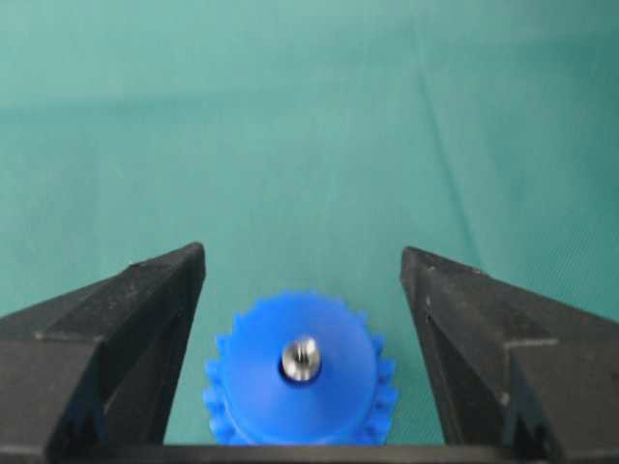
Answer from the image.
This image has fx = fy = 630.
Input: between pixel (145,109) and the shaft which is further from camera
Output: pixel (145,109)
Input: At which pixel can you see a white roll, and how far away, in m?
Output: No white roll in this image
